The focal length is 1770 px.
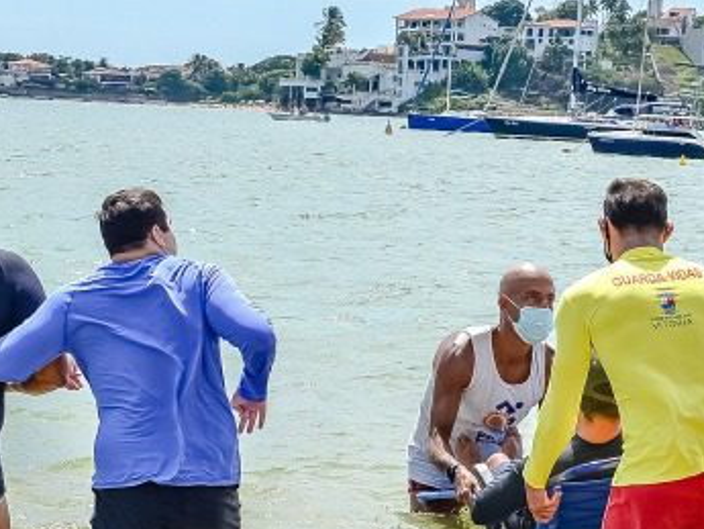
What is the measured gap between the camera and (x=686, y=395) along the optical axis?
5.67 meters

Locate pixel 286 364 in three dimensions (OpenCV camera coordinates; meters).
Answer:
(-0.61, 0.94, 16.68)

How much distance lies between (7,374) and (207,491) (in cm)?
80

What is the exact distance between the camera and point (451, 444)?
8407mm

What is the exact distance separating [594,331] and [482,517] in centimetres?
224

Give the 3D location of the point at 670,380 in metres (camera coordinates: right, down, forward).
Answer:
(1.03, 0.38, 5.69)

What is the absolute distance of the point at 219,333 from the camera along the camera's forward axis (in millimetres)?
6163

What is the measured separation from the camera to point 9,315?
6.51 m

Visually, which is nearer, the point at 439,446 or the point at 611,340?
the point at 611,340

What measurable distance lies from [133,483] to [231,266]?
22.7 m

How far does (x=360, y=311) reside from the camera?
71.3 ft

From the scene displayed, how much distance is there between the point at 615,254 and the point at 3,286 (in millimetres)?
2207

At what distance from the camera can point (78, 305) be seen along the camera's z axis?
617 centimetres

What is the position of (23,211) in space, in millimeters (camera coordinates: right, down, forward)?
(-7668, -1236, 42424)

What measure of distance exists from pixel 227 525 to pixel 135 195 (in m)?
1.22

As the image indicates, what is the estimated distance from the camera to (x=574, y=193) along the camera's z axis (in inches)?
2376

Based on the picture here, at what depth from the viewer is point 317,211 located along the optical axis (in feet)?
150

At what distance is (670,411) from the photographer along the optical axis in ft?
18.5

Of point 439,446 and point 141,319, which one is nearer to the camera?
point 141,319

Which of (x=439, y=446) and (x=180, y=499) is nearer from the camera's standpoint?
(x=180, y=499)

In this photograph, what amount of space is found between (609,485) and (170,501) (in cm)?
181
